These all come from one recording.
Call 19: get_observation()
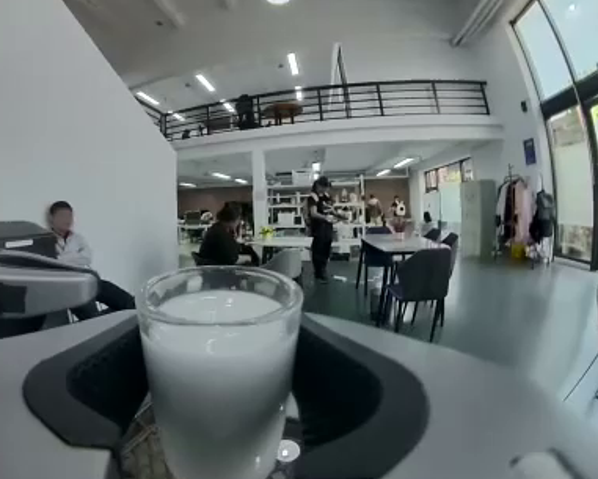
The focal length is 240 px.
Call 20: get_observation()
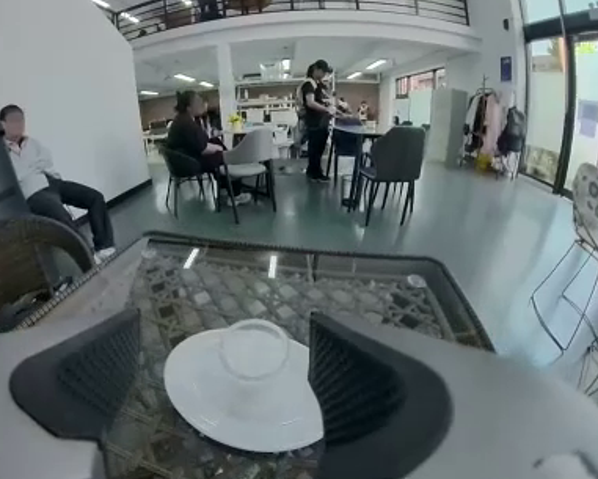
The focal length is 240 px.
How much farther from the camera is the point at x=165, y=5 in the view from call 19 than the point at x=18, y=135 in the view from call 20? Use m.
2.11

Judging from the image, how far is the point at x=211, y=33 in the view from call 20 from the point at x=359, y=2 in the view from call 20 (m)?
2.72

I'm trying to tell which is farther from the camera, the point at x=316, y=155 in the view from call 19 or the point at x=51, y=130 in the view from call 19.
point at x=316, y=155 in the view from call 19

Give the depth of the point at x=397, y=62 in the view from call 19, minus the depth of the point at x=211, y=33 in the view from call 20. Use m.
1.42

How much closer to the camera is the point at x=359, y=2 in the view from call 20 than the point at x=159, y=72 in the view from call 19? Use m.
1.05

